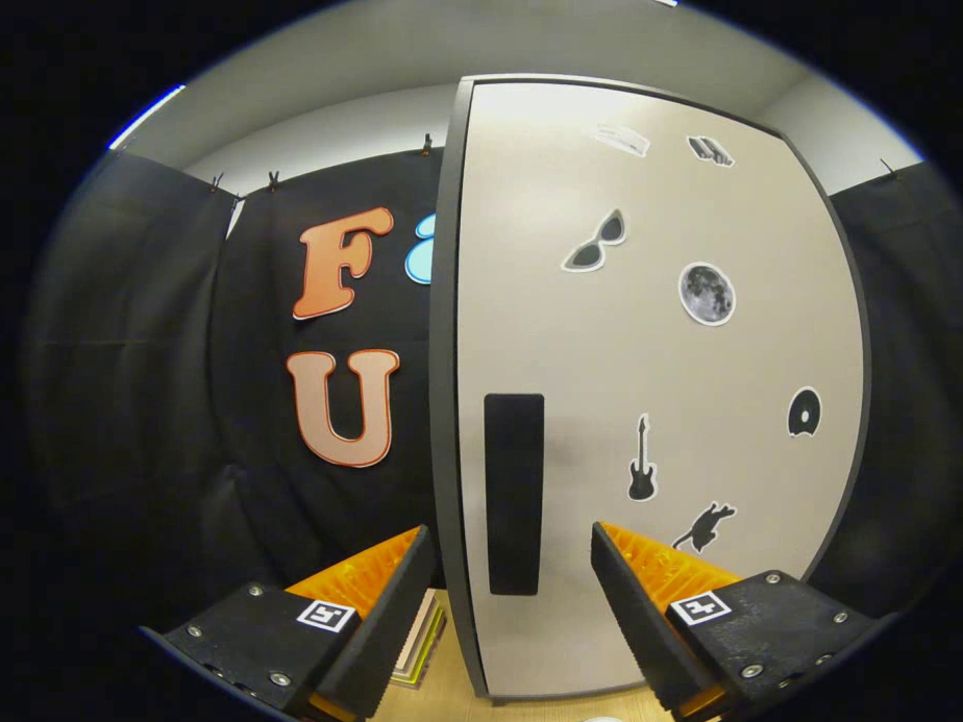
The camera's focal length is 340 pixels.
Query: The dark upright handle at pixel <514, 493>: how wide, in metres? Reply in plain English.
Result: From the image, the width of the dark upright handle at pixel <514, 493> is estimated at 0.030m.
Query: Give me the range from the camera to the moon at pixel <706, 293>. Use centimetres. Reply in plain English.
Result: The camera is separated from the moon at pixel <706, 293> by 18.2cm.
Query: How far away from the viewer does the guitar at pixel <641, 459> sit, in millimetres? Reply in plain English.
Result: The camera is separated from the guitar at pixel <641, 459> by 188mm.
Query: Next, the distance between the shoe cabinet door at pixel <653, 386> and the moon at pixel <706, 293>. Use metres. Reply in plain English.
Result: As the crow flies, the shoe cabinet door at pixel <653, 386> to the moon at pixel <706, 293> is 0.079m.
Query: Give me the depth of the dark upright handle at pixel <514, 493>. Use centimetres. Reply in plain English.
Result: In this image, the depth of the dark upright handle at pixel <514, 493> is roughly 17.4cm.
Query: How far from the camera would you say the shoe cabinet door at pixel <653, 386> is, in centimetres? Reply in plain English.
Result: The shoe cabinet door at pixel <653, 386> sits 18.5cm from the camera.
